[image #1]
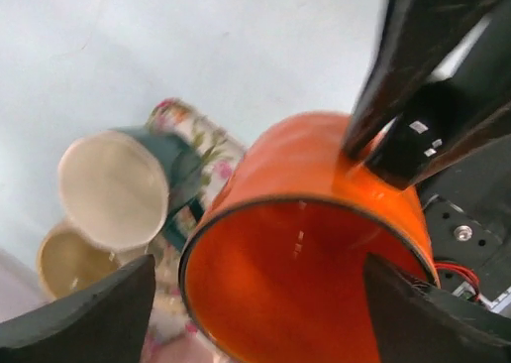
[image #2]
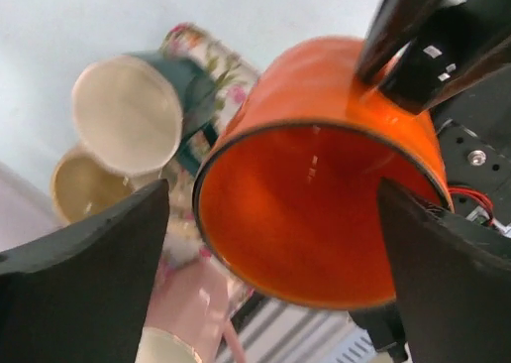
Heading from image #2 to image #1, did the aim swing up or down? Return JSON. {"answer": "up"}
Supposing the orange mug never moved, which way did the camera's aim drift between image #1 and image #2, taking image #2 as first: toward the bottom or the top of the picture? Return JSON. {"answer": "the top"}
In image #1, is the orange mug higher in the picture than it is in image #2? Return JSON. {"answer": "no"}
